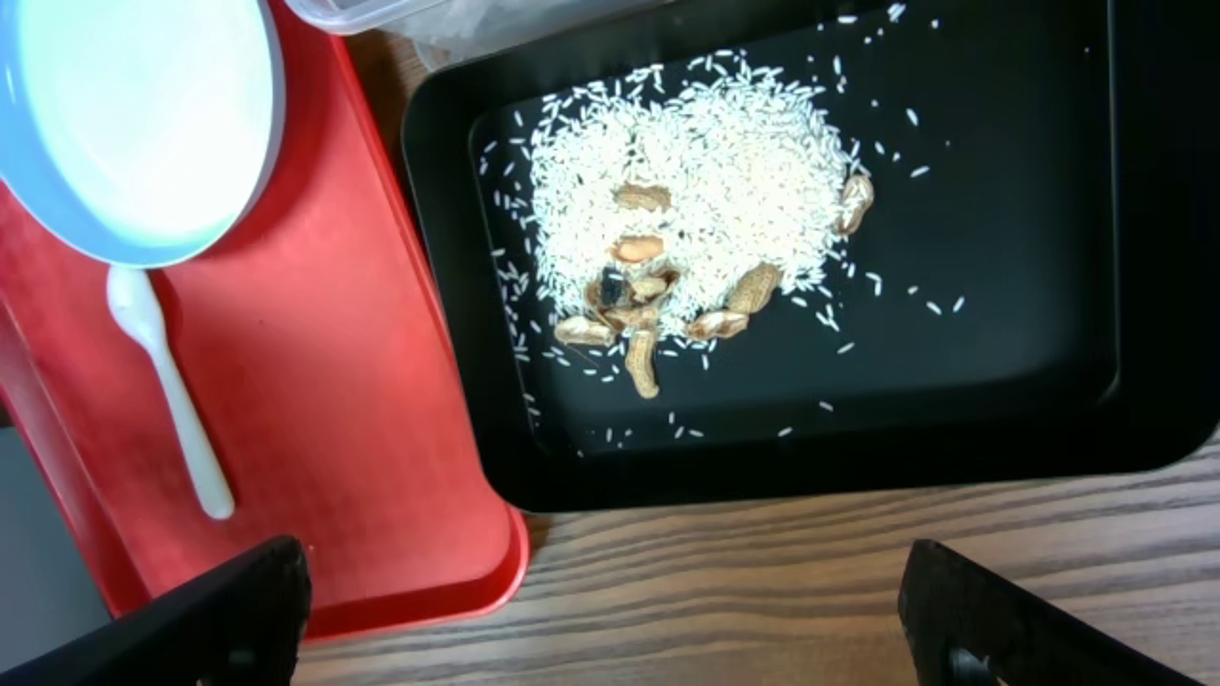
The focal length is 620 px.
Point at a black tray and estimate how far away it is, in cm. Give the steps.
Location: (1043, 383)
Endpoints: (434, 269), (1201, 215)
Size in pixels = sqrt((1201 - 434)**2 + (269 - 215)**2) = 769 px
True size ~ 27.5 cm
Distance from the camera = focal length * true size / size in pixels = 620 * 27.5 / 769 = 22.2 cm
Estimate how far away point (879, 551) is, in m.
0.279
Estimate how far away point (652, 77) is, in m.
0.253
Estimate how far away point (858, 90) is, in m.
0.236
